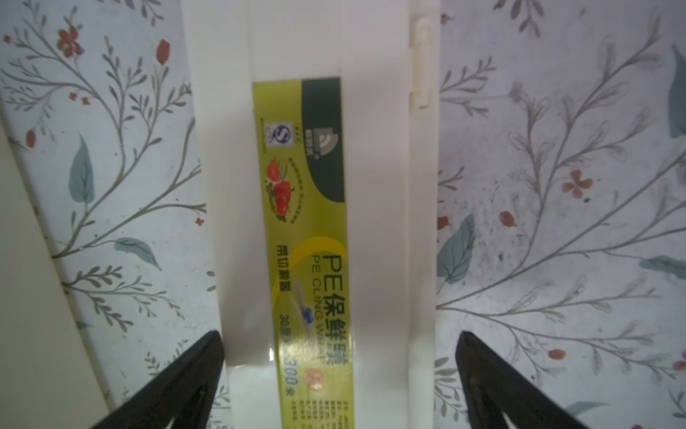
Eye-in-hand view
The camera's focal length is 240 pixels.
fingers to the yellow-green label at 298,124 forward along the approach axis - 23 mm
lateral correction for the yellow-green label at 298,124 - left
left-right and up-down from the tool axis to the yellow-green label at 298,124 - left by 15 mm, up by 76 mm
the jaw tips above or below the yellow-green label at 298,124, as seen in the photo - below
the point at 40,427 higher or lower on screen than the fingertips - lower
